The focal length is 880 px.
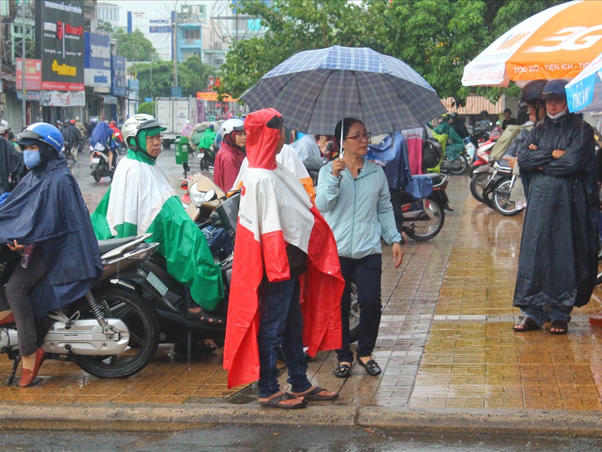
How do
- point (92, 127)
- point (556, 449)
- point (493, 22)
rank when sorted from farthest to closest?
point (92, 127), point (493, 22), point (556, 449)

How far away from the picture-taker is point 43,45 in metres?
59.8

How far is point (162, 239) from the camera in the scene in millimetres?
6377

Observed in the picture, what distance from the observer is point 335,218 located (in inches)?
233

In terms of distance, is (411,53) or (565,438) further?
(411,53)

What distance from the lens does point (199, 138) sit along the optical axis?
109ft

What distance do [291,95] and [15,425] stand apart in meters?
2.93

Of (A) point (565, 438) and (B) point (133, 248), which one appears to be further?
(B) point (133, 248)

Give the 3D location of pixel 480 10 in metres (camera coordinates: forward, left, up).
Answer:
(24.32, -4.98, 5.98)

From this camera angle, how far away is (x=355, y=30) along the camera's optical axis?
24.1 m

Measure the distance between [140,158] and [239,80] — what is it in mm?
18392

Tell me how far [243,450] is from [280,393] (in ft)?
2.12

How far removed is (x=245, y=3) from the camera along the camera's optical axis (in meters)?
24.8

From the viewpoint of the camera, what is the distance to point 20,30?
2220 inches

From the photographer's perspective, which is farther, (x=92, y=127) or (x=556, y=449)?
(x=92, y=127)

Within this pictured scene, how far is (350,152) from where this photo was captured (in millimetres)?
5907

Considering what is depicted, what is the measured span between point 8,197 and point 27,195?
234 millimetres

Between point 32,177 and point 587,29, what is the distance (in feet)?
15.8

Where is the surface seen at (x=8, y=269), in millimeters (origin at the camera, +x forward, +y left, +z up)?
(6161, 2060, -308)

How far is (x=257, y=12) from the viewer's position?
2448 cm

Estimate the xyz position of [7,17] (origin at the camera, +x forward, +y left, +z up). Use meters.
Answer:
(54.19, 18.20, 12.87)

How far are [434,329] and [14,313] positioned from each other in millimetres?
3364

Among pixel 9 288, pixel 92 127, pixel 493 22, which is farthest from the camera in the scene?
pixel 92 127
